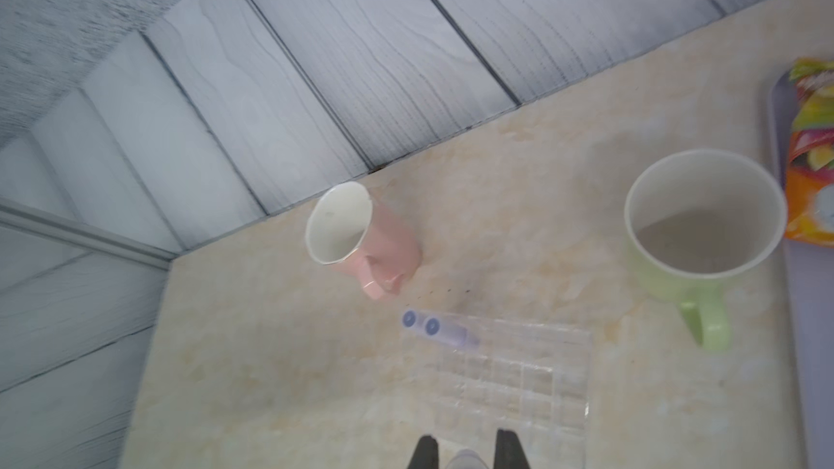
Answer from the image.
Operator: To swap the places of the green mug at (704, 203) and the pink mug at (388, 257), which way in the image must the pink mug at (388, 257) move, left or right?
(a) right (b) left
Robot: a
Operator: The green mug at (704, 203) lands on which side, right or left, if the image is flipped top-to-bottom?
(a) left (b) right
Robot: b
